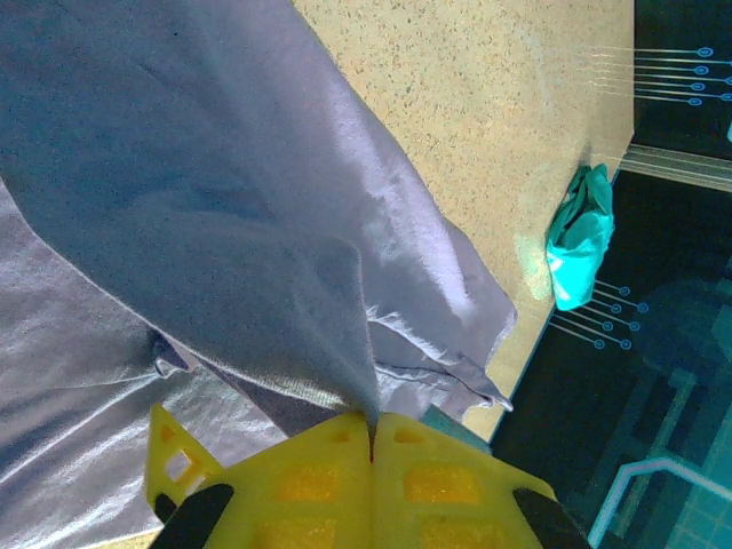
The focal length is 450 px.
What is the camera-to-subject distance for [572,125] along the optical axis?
545 mm

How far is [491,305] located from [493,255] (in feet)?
0.18

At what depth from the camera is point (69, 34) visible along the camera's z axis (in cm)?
14.1

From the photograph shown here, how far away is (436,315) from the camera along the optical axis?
0.40 metres

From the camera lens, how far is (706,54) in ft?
1.93

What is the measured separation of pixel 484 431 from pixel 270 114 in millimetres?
696

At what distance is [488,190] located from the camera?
0.43 m

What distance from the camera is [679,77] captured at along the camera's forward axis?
64.4 centimetres

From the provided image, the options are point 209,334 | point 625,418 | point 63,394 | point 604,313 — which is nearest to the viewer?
point 209,334

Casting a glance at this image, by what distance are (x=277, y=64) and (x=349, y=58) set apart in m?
0.05

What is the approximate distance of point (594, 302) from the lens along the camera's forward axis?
33.11 inches

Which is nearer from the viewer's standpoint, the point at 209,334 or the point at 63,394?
the point at 209,334

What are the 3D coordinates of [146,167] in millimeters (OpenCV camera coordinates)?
(-85, -41, 171)

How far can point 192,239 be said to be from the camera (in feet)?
0.53

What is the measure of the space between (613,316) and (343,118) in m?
0.76

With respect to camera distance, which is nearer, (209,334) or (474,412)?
(209,334)

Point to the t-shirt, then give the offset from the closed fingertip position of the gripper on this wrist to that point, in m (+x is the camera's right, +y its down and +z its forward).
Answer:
(230, 206), offset (-0.064, -0.065, 0.112)

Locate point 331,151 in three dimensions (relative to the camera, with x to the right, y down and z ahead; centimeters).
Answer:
(-1.9, -6.8, 24.7)
